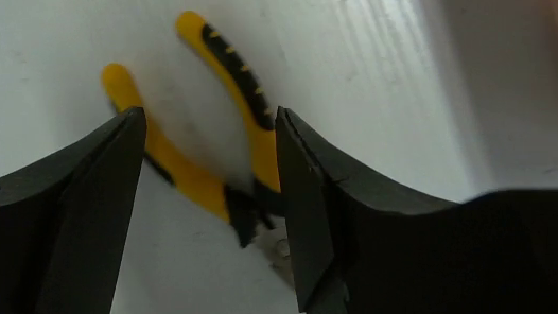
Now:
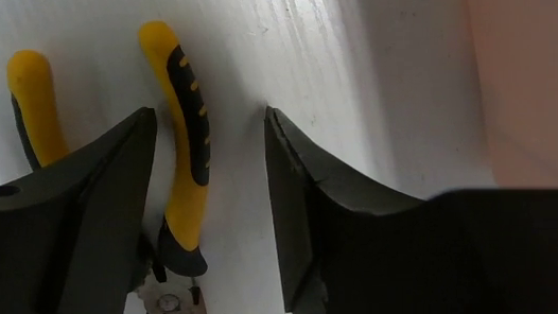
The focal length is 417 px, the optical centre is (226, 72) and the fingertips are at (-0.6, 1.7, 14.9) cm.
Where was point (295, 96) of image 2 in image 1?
[375, 57]
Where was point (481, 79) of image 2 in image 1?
out of view
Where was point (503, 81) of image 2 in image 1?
out of view
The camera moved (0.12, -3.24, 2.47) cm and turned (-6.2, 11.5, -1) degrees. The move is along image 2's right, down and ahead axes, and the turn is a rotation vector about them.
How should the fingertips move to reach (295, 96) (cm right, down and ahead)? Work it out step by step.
In image 1: (375, 57)
Lens distortion: small
Corrected for the turn = (375, 57) rotated by (6.2, -11.5, 1) degrees = (287, 15)
Shift in y = 15 − 96 = -81 px
Pixels from centre = 15 − 72 = -57 px
Depth = (focal length × move down − pixels from centre × move ahead) / shift = (417 × (-3.24) − (-57) × 2.47) / (-81) = (-1351.08 − (-140.79)) / (-81) = -1210.29 / (-81) = 14.9 cm
Right of the camera = (x − centre x) × depth / focal length = (295 − 226) × 14.9 / 417 = 2.5 cm
Down from the camera = (y − centre y) × depth / focal length = (96 − 72) × 14.9 / 417 = 0.9 cm
Offset = (right, down, depth) − fingertips = (2.5, 0.9, 14.9) − (-0.6, 1.7, 14.9) = (3.1, -0.8, 0.0) cm
Would the fingertips close on that exact spot? maybe
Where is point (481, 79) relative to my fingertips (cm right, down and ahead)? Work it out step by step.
In image 1: out of view, so can't triangulate
Depth by eye ≈ 14.5 cm
Right of the camera = (x − centre x) × depth / focal length = (481 − 226) × 14.5 / 417 = 8.9 cm
Down from the camera = (y − centre y) × depth / focal length = (79 − 72) × 14.5 / 417 = 0.2 cm
Offset = (right, down, depth) − fingertips = (8.9, 0.2, 14.5) − (-0.6, 1.7, 14.9) = (9.5, -1.5, -0.4) cm
Would the fingertips close on that exact spot? no
